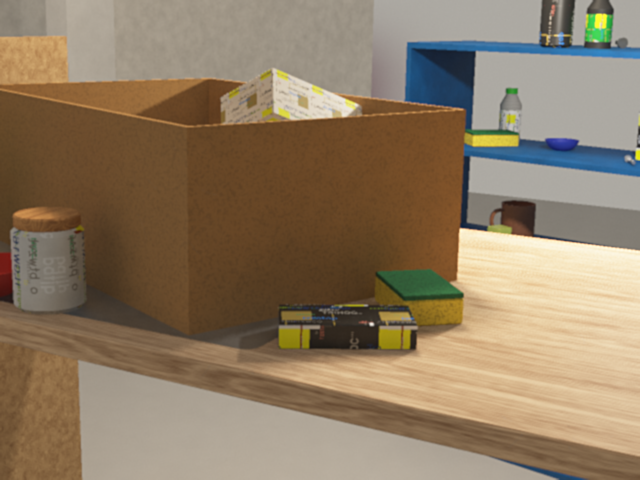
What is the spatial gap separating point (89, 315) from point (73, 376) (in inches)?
40.11

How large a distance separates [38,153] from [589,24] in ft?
4.374

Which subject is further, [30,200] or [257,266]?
[30,200]

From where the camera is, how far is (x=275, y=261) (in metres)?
1.128

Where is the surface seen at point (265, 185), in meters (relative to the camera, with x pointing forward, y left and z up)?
(1.100, 0.059, 0.059)

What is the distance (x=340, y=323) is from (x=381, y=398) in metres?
0.143

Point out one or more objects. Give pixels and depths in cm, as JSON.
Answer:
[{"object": "box", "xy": [347, 327], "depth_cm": 103.6}]

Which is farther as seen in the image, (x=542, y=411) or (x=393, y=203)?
(x=393, y=203)

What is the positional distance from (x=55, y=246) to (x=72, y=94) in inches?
20.53

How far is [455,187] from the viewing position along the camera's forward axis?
128.2cm

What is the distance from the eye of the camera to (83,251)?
115.4 cm

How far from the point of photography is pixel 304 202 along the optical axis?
3.732 feet

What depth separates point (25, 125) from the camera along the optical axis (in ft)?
4.453

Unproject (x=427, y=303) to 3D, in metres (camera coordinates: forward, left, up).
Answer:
(1.117, -0.118, -0.070)

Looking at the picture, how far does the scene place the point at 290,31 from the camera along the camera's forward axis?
5923 mm

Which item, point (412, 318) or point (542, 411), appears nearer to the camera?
point (542, 411)

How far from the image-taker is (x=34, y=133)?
1337mm

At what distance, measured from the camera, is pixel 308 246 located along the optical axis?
1.153 meters
